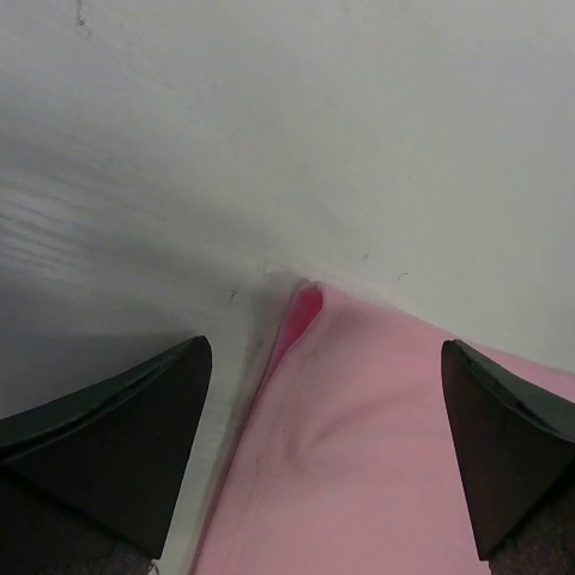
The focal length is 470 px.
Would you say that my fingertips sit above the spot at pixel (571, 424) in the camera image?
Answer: yes
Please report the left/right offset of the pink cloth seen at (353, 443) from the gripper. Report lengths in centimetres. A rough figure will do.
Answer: 1cm right
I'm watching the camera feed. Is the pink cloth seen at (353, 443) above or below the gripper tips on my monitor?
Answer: below
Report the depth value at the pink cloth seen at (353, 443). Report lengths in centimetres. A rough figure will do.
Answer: 21cm
